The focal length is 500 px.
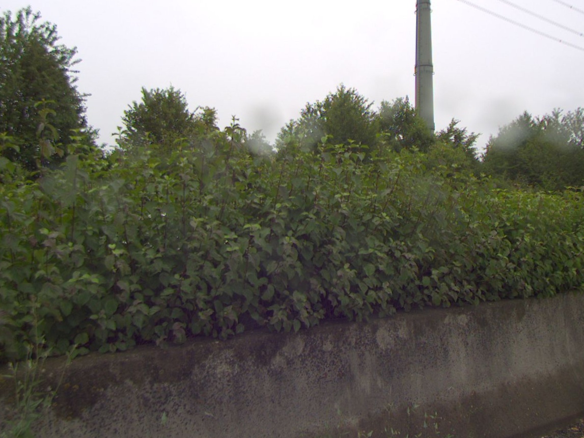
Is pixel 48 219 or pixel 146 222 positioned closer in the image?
pixel 146 222

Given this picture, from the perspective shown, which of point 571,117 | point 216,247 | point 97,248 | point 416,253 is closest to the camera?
point 97,248

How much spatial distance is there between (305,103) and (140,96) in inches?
510

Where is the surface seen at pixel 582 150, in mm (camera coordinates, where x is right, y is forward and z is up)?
(23339, 40719, 5314)

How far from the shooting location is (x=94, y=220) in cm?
265

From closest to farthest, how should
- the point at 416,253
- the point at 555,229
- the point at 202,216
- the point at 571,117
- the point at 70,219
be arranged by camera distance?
the point at 70,219, the point at 202,216, the point at 416,253, the point at 555,229, the point at 571,117

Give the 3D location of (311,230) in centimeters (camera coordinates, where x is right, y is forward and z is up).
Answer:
(12, 297, -7)

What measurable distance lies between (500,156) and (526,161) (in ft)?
9.47

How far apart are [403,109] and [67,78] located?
88.1 feet

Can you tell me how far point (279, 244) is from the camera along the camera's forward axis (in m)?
2.73

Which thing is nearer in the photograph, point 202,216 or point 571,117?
point 202,216

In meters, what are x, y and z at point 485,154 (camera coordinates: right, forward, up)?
(18.79, 48.83, 6.01)

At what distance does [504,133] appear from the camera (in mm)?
46443

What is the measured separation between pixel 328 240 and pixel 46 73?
2608 centimetres

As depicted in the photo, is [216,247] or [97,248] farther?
[216,247]

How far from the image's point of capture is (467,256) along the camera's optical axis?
3.47 metres

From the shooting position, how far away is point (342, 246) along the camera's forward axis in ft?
9.95

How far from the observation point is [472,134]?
45006mm

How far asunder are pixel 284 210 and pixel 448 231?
1.32 m

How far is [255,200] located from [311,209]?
0.40 metres

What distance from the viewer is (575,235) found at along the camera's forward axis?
384cm

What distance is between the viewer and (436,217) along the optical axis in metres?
3.24

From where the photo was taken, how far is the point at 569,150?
40431mm
